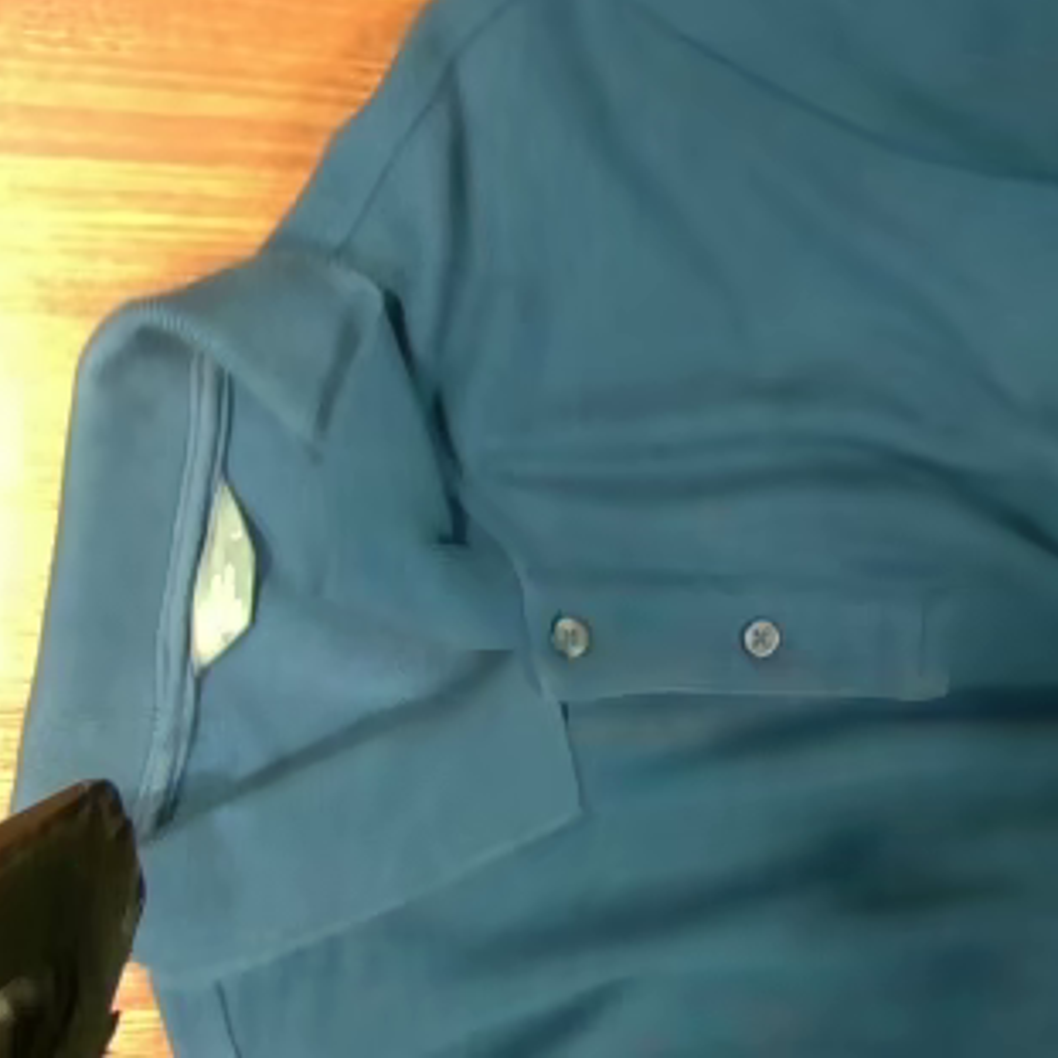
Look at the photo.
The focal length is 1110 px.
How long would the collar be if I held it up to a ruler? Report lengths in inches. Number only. 7.0
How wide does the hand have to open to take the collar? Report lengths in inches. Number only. 4.4
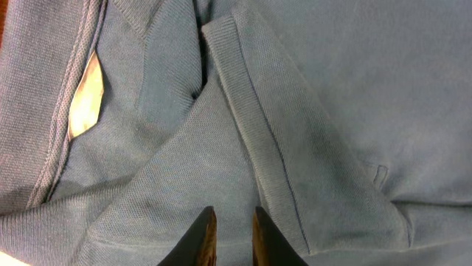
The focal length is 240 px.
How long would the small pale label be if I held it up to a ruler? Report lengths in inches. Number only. 1.9
